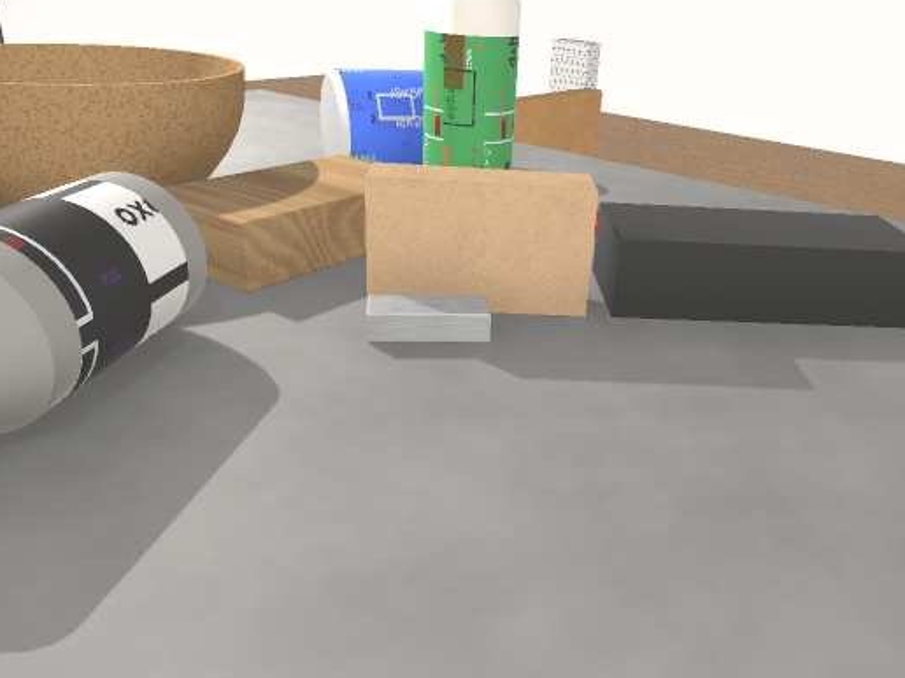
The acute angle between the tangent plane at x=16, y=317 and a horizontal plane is 68°.
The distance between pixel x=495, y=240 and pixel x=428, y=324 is 5 cm.
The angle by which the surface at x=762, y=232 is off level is 0°.
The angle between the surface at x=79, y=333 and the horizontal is 88°.
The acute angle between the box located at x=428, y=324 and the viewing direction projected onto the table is 86°.
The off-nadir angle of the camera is 66°.
